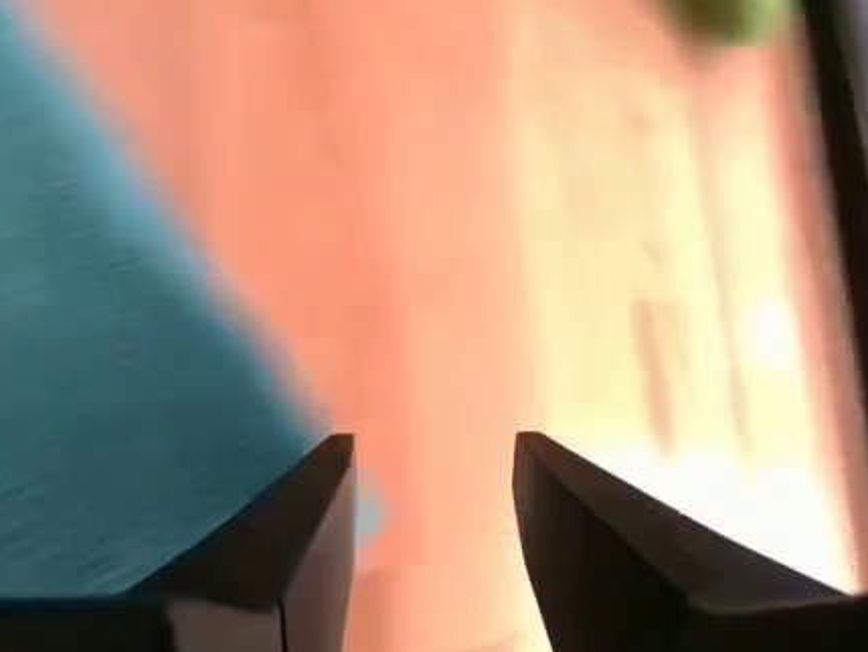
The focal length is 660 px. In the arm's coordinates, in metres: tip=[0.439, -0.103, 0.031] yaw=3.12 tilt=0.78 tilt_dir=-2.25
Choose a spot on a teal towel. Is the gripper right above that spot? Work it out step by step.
Teal towel: at (11, 418)
Spot straight below the gripper: (331, 470)
Offset right in the picture ≈ -0.062 m
Offset up in the picture ≈ 0.007 m
Picture right, in the arm's axes = (cos(yaw), sin(yaw)) = (cos(3.12), sin(3.12)) = (-1.000, 0.022)
Picture up, in the arm's axes = (-sin(yaw), cos(yaw)) = (-0.022, -1.000)
Move = offset right × picture right + offset up × picture up = -0.062 × (-1.000, 0.022) + 0.007 × (-0.022, -1.000) = (0.062, -0.008) m
Goal = tip + move = (0.439, -0.103) + (0.062, -0.008) = (0.501, -0.111) m
Length of the move = √(0.062² + (-0.008)²) = 0.063 m
Lined up (within 0.02 m)? 0.063 ≥ 0.02, so no
